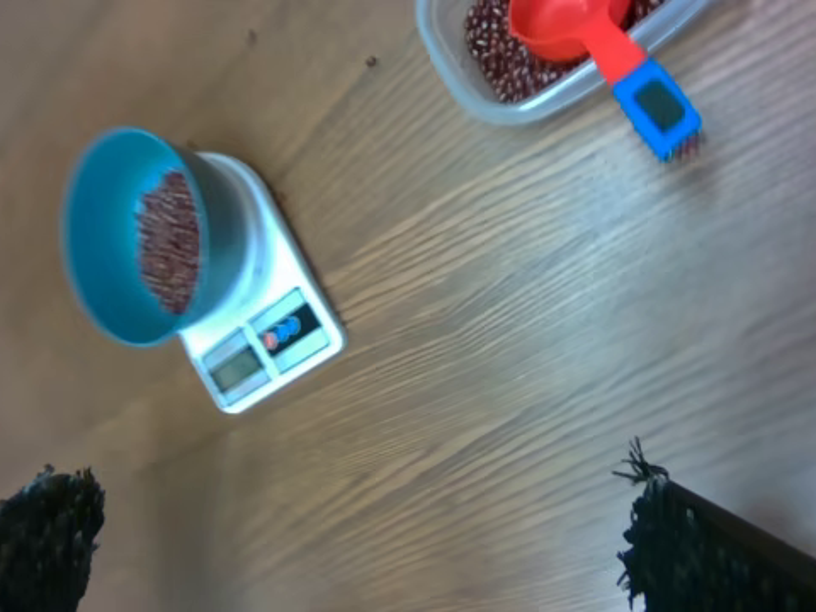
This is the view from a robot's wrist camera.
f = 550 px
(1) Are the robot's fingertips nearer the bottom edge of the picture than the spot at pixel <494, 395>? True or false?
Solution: True.
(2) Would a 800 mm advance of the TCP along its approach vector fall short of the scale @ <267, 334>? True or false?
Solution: False.
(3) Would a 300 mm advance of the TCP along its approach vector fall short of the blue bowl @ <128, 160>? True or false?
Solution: True.
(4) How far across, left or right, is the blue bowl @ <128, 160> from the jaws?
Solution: 20.6 cm to the left.
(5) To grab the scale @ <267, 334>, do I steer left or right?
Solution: Left.
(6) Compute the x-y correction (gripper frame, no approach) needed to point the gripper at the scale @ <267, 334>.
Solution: 9.1 cm to the left, then 14.9 cm down.
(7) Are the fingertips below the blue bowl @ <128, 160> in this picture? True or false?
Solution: True.
